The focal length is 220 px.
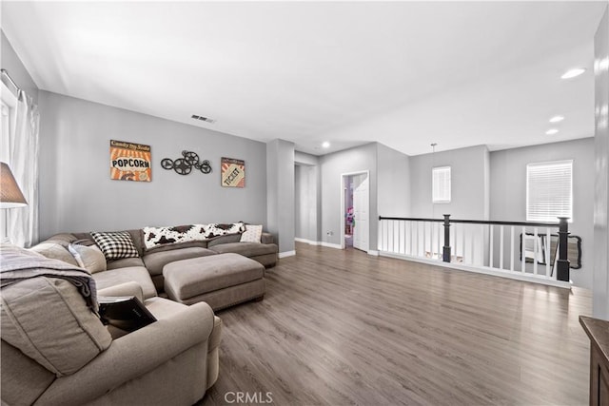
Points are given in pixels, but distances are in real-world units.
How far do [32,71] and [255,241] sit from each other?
3.49 meters

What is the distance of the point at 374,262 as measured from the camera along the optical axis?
4.39 meters

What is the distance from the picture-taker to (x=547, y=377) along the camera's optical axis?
57.8 inches

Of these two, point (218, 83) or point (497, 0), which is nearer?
point (497, 0)

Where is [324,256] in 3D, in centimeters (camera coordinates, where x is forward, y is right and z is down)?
(499, 47, 121)

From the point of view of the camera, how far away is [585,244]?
4.73 metres

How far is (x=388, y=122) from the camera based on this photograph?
3928 millimetres

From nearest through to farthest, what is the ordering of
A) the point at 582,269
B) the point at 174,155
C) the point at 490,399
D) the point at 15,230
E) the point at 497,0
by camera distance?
the point at 490,399, the point at 497,0, the point at 15,230, the point at 174,155, the point at 582,269

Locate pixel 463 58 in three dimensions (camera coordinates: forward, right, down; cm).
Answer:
(217, 157, -143)

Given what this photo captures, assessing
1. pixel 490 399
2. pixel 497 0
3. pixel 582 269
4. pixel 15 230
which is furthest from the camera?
pixel 582 269

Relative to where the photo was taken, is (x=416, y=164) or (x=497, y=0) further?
(x=416, y=164)

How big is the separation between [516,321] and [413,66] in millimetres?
2760

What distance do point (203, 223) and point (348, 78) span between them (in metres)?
3.49

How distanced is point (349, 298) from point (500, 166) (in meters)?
6.02

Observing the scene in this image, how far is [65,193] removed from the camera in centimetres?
296

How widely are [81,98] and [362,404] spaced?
4.68 m

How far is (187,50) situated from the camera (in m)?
2.10

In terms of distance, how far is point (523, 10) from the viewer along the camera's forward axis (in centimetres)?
164

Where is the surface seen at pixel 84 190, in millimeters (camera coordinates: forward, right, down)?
(3096, -3107, -174)

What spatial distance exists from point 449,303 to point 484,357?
95cm

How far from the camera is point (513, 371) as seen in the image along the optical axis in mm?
1526

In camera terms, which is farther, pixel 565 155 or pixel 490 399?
pixel 565 155

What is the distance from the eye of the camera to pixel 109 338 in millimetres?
949
